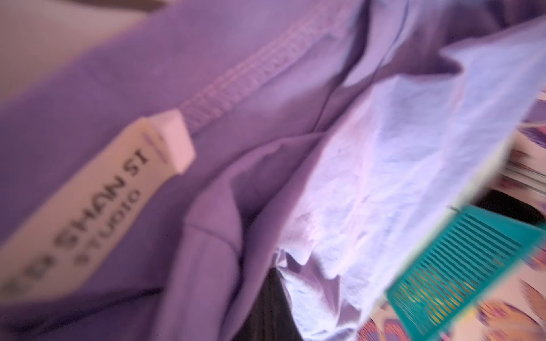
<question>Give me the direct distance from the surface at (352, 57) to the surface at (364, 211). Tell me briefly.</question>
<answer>Approximately 9.5cm.</answer>
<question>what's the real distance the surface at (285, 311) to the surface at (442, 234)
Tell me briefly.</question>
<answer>Straight line: 51.9cm.</answer>
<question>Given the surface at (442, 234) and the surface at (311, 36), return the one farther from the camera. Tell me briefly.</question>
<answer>The surface at (442, 234), by depth.</answer>
